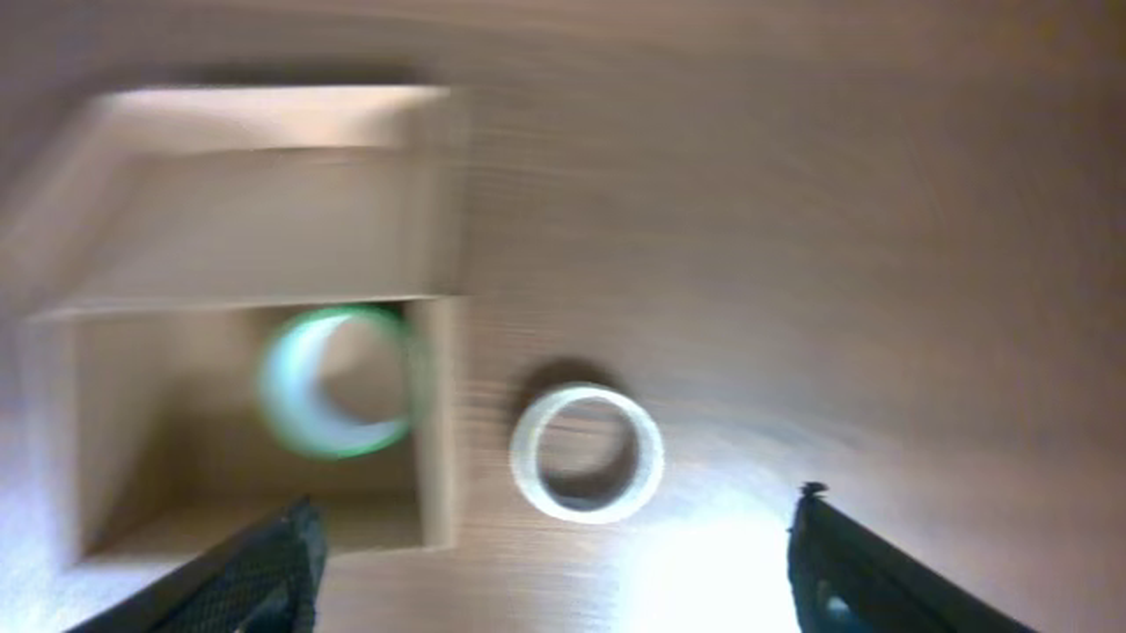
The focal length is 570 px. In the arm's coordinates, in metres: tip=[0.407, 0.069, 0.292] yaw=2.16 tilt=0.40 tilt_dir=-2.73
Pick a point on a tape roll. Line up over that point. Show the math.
Tape roll: at (604, 509)
Spot straight below the gripper: (525, 351)
Error right in the picture ~ 0.055 m
Error up in the picture ~ -0.110 m
Picture right, in the arm's axes = (cos(yaw), sin(yaw)) = (cos(2.16), sin(2.16)) = (-0.556, 0.831)
Picture up, in the arm's axes = (-sin(yaw), cos(yaw)) = (-0.831, -0.556)
Move = error right * picture right + error up * picture up = 0.055 * (-0.556, 0.831) + (-0.110) * (-0.831, -0.556) = (0.061, 0.107) m
Target = tip + move = (0.407, 0.069) + (0.061, 0.107) = (0.468, 0.176) m
Distance to move = sqrt(0.061**2 + 0.107**2) = 0.123 m
Lined up already (within 0.02 m)? 0.123 >= 0.02, so no
